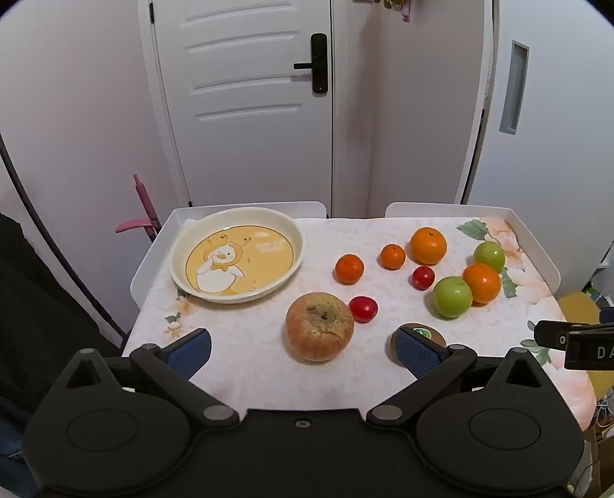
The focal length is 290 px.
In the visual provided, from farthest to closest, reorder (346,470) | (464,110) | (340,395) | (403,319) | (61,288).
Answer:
(61,288) → (464,110) → (403,319) → (340,395) → (346,470)

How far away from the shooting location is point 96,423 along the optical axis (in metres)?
0.046

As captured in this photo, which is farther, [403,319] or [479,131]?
[479,131]

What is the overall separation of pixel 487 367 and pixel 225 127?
135.2cm

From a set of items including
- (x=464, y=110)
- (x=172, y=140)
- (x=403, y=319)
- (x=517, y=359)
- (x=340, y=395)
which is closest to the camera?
(x=517, y=359)

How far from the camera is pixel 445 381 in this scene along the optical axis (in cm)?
7.0

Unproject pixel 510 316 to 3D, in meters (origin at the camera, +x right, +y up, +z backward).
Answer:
(0.294, -0.072, -0.323)

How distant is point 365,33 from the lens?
864 millimetres

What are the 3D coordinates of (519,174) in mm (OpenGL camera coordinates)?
(484, 204, -480)

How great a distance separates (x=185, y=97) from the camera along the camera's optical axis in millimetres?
1054

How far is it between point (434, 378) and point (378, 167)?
1.234 meters

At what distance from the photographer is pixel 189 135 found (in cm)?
118.6

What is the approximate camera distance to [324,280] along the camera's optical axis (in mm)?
390

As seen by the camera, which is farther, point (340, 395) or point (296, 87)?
point (296, 87)

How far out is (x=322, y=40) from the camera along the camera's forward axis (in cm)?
88.7

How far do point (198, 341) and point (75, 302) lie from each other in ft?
2.257

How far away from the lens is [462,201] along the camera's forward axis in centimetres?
55.4

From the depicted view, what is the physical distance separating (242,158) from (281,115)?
286 millimetres

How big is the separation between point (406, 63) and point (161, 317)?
0.907m

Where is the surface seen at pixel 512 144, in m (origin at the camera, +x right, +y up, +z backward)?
(0.434, 0.253, -0.434)

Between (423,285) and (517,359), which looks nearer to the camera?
(517,359)

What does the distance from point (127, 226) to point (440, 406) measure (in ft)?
2.321

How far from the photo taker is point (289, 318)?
0.283m
